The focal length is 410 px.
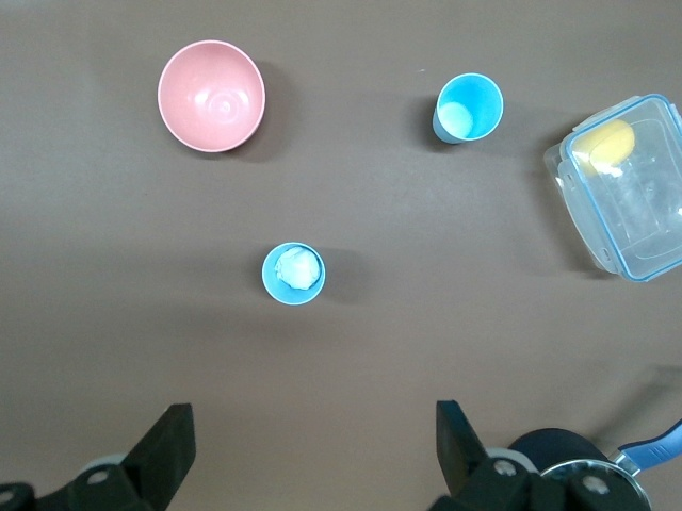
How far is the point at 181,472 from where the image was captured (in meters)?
0.138

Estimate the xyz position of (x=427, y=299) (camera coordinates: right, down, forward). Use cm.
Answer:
(11.7, 5.9, 57.2)

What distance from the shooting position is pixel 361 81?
543 mm

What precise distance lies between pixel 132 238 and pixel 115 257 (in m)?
0.036

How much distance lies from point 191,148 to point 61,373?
1.232ft

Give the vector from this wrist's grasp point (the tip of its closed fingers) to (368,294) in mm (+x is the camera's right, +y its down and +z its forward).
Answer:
(45, -8, 409)

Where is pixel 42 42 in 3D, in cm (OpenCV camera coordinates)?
(-40.1, -28.7, 54.5)

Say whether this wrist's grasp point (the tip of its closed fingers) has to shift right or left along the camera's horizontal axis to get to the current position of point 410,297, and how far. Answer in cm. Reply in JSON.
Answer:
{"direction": "right", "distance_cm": 10.4}

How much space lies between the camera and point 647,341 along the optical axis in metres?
0.572

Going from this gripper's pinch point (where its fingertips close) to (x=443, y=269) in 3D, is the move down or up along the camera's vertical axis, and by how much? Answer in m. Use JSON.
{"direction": "up", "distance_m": 0.042}

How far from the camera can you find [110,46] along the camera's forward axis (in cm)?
54.3

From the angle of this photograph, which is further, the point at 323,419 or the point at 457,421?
the point at 323,419

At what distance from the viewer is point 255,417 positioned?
1.947ft

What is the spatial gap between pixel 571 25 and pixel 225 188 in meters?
0.504

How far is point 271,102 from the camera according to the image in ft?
1.796

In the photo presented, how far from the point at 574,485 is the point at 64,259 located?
2.149 feet

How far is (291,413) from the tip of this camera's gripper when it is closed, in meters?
0.464

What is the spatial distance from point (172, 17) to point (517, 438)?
0.752 m

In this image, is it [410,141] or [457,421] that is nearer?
[457,421]

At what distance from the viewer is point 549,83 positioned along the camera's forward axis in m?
0.538

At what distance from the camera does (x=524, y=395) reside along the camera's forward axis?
584 mm

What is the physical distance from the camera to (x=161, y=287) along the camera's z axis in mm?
575

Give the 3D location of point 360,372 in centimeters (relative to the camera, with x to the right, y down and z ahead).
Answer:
(2.4, 16.3, 58.4)

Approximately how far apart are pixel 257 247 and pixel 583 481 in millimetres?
508

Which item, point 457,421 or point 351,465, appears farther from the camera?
point 351,465
